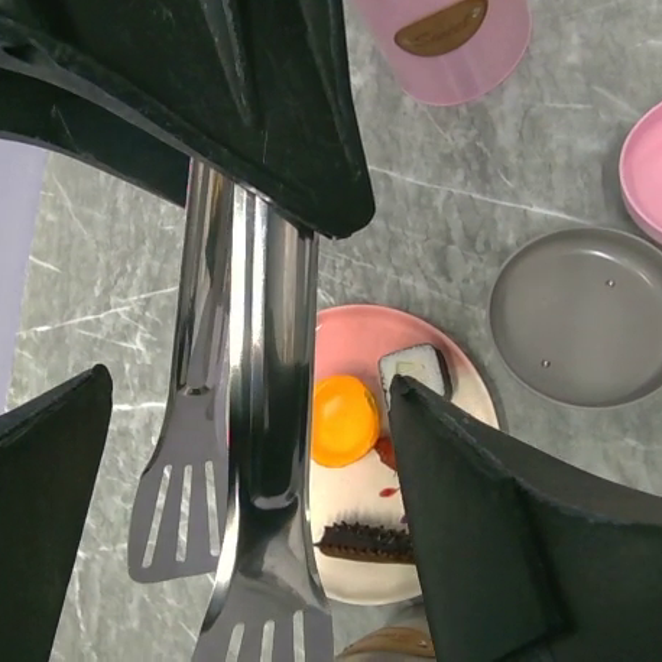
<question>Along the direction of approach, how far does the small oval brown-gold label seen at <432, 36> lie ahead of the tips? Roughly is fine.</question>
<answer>11 inches</answer>
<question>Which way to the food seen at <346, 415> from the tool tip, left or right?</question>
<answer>right</answer>
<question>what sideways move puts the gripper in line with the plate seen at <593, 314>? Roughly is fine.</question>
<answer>8 inches to the right</answer>
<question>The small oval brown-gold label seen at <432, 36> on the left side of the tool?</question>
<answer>no</answer>
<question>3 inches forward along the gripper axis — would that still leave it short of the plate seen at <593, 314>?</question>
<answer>yes</answer>
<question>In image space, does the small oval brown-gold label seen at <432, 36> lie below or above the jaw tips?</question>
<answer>above</answer>
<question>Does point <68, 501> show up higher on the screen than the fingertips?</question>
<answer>no</answer>
